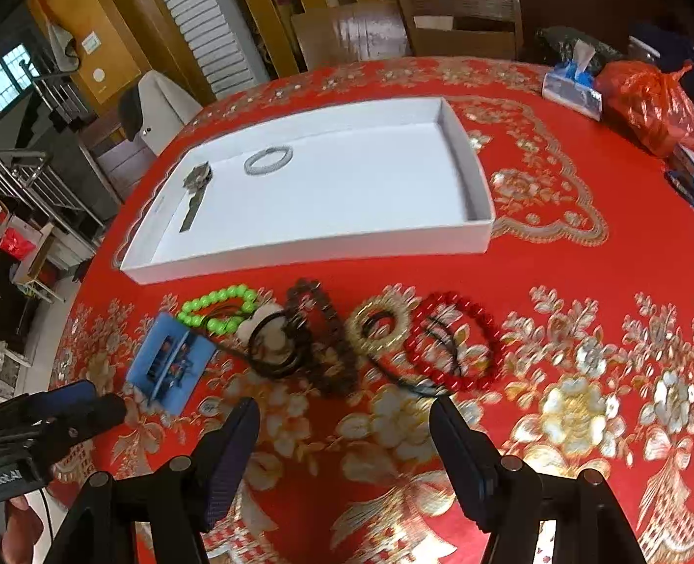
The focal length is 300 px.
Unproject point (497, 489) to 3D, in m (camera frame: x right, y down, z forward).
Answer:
(0.042, 0.054, 0.060)

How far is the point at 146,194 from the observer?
40.5cm

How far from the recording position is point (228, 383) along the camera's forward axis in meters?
0.19

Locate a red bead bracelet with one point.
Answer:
(455,342)

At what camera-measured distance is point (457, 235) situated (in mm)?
191

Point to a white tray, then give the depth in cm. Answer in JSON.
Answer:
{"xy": [476, 192], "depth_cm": 21.8}

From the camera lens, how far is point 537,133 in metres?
0.28

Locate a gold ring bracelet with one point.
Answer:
(383,322)

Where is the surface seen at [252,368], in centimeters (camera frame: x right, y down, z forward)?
(-6.4, 5.7, 19.1)

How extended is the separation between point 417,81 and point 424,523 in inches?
21.77

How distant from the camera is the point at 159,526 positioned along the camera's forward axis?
4.3 centimetres

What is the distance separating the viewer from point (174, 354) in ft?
0.61

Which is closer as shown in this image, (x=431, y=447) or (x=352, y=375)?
(x=431, y=447)

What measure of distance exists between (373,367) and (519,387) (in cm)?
9.1

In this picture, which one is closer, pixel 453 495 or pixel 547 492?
pixel 547 492

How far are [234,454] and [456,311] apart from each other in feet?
0.51

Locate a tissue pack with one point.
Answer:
(572, 87)

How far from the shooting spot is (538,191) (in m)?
0.23

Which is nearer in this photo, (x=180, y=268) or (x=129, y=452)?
(x=129, y=452)

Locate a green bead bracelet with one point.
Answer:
(217, 308)

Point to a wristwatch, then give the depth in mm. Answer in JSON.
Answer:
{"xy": [196, 187], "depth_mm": 329}

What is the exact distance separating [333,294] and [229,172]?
0.787ft

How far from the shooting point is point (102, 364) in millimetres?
231
